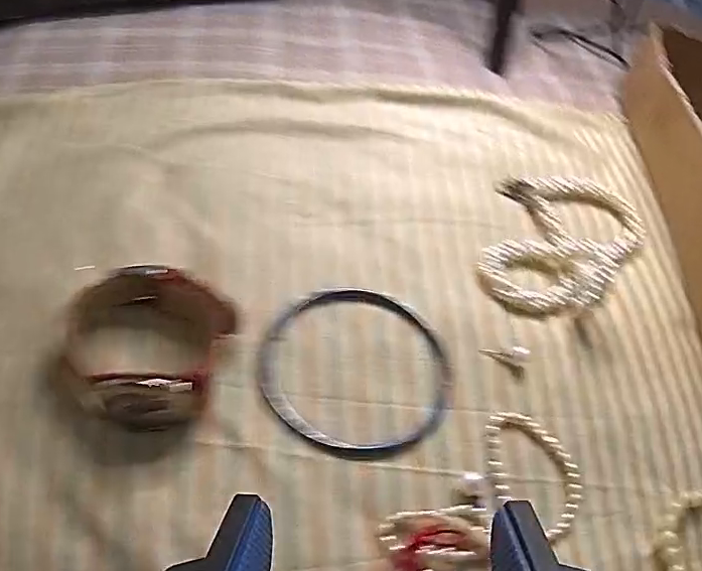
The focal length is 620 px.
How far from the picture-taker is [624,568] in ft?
0.645

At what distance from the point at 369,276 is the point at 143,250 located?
0.302 feet

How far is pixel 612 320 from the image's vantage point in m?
0.266

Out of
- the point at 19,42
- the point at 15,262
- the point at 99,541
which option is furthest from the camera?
the point at 19,42

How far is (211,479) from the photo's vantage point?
19.1cm

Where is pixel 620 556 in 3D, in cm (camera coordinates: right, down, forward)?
(10.1, 9.9, 20.0)

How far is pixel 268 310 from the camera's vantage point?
0.769 feet

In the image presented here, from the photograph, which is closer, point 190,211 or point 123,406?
point 123,406

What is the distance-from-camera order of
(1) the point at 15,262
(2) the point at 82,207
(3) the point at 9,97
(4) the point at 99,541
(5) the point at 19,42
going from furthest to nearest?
(5) the point at 19,42
(3) the point at 9,97
(2) the point at 82,207
(1) the point at 15,262
(4) the point at 99,541

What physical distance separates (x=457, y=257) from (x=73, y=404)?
169 millimetres

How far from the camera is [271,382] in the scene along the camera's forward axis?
0.217 m

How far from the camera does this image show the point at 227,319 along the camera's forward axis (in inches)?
8.37

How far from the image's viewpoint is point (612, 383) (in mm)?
245

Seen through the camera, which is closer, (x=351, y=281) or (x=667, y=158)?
(x=351, y=281)

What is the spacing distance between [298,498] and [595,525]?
111 mm

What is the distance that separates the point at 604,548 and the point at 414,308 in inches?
4.72

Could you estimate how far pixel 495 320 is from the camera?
0.251 m

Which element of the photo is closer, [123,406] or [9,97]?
[123,406]

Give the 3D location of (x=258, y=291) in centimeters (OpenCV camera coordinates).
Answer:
(-3.6, 0.2, 23.9)

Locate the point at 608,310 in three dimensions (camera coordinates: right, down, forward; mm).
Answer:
(119, 10, 270)

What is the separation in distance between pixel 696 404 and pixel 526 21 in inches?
12.89

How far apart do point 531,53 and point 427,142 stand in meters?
0.164

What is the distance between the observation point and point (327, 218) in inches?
10.58
